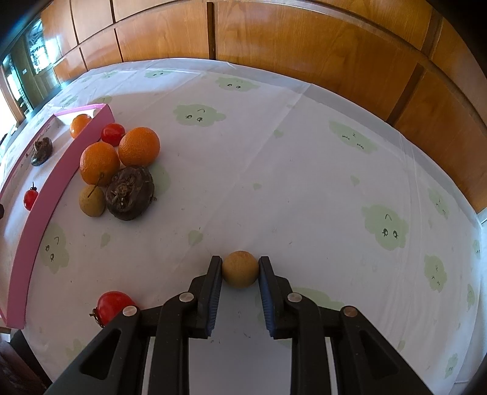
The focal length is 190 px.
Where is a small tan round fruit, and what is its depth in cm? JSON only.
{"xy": [239, 269], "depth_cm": 10.7}
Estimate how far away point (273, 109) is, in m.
0.20
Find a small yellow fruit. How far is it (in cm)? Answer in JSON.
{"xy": [92, 201], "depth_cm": 11.7}
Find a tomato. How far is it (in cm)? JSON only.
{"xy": [113, 134], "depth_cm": 15.5}
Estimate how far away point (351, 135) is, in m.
0.19
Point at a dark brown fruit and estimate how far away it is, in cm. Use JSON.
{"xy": [129, 193], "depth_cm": 11.9}
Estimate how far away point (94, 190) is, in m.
0.12
